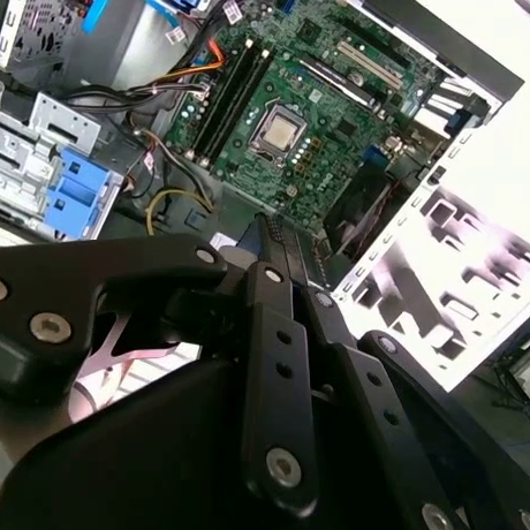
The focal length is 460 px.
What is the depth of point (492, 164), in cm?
58.1
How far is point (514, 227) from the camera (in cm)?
62.1
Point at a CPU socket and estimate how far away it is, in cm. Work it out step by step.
Location: (280, 129)
Endpoints: (264, 156), (291, 112)
Apparent span = √((291 - 264)² + (156 - 112)²) = 52 px
True span ≈ 6.1 cm
Depth = focal length · true span / apparent span = 460 · 6.1 / 52 = 54.0 cm
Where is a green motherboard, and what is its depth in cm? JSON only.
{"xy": [332, 85], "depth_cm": 46.2}
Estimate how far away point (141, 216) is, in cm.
62.3
